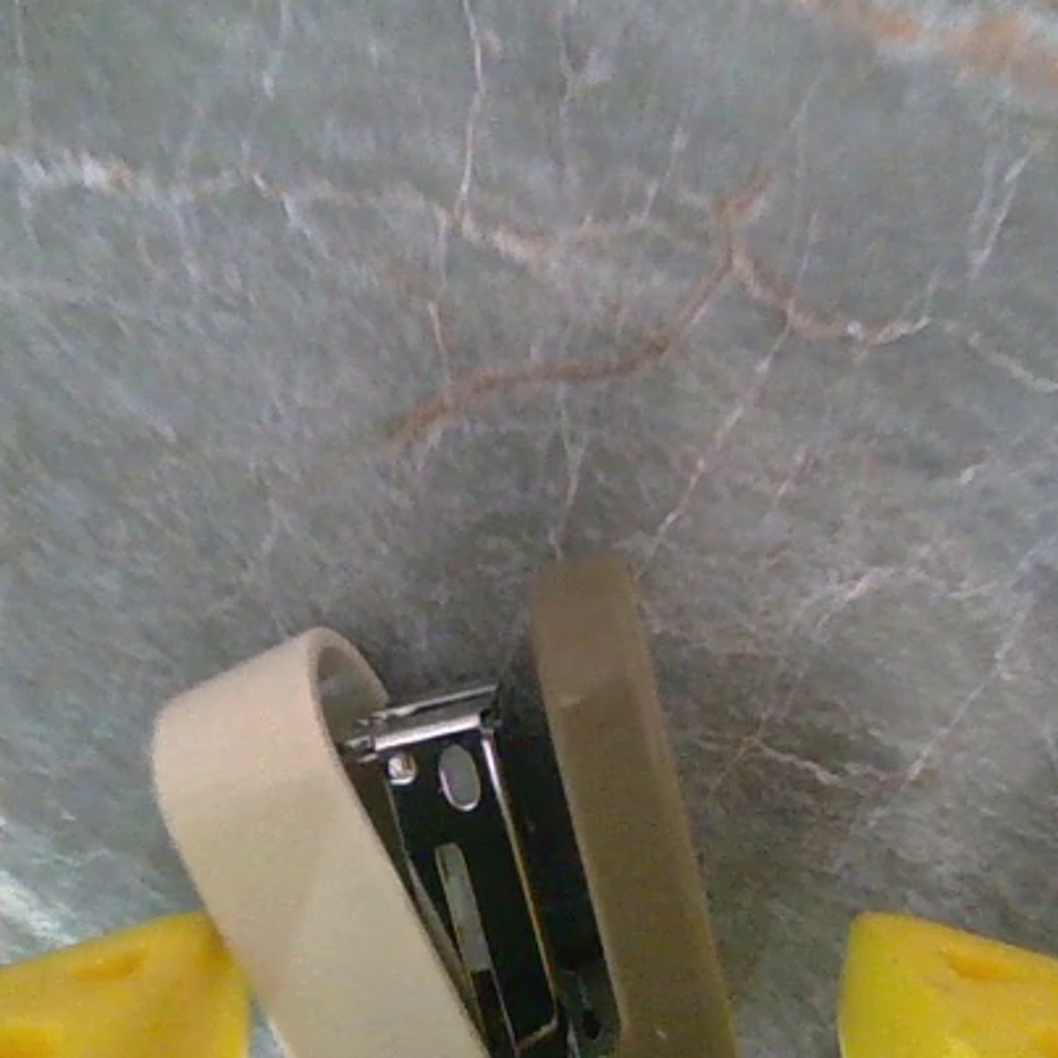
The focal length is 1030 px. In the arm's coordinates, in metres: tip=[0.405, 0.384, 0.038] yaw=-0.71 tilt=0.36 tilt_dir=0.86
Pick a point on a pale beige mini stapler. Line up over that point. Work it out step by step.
Pale beige mini stapler: pixel (481, 928)
Going straight down, the gripper lands at: (547, 962)
Offset right in the picture: about -0.006 m
Offset up in the picture: about 0.007 m
Picture right, in the arm's axes = (cos(yaw), sin(yaw)) = (cos(-0.71), sin(-0.71)) = (0.758, -0.652)
Picture up, in the arm's axes = (-sin(yaw), cos(yaw)) = (0.652, 0.758)
Move = offset right * picture right + offset up * picture up = -0.006 * (0.758, -0.652) + 0.007 * (0.652, 0.758) = (0.000, 0.009) m
New position = tip + move = (0.405, 0.384) + (0.000, 0.009) = (0.405, 0.393) m
Length of the move = sqrt(0.000^2 + 0.009^2) = 0.009 m
Already lined up (within 0.02 m)? 0.009 < 0.02, so yes
